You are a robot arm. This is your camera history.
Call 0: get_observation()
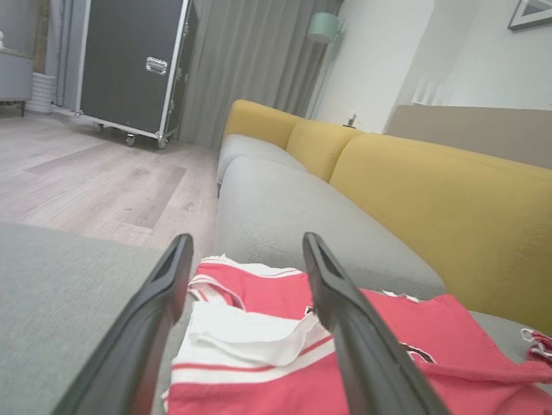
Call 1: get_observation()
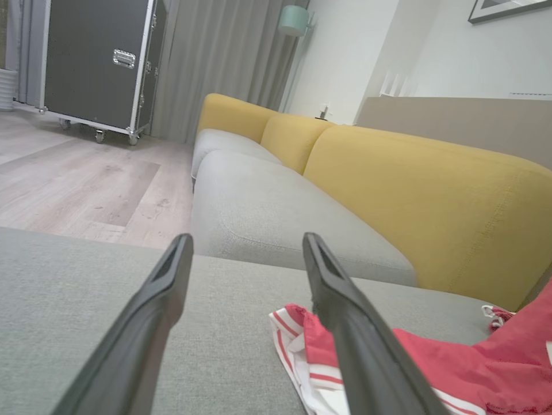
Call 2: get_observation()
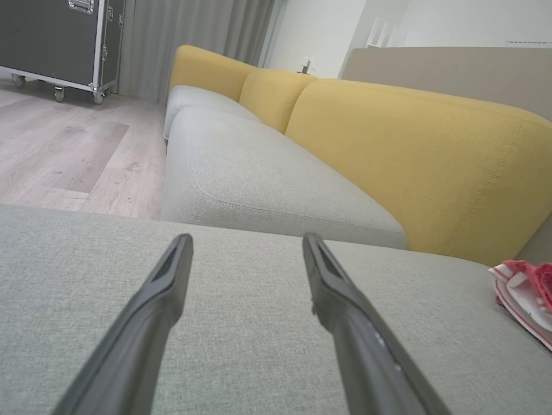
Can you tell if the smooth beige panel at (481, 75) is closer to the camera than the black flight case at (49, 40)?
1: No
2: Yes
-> 2
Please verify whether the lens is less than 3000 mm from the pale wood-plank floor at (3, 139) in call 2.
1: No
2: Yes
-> 2
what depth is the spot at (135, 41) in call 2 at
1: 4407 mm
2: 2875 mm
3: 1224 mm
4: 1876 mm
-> 2
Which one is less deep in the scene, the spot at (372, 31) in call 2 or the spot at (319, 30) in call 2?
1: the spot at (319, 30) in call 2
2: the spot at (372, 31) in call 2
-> 2
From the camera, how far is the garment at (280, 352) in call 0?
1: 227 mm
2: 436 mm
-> 1
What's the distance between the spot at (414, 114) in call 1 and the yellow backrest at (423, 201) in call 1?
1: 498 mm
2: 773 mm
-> 2
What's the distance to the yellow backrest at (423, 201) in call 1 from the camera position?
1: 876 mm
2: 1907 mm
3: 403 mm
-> 1
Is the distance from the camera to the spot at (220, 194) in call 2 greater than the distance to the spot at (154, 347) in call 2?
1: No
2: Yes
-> 2
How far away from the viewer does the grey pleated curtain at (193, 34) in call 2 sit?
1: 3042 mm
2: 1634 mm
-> 1
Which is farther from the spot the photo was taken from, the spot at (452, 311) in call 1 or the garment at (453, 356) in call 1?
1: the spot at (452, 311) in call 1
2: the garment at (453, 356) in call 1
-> 1
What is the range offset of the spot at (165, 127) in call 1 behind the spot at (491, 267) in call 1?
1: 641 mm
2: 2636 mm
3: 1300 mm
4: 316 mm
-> 2
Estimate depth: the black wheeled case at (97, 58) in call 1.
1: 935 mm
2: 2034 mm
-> 2
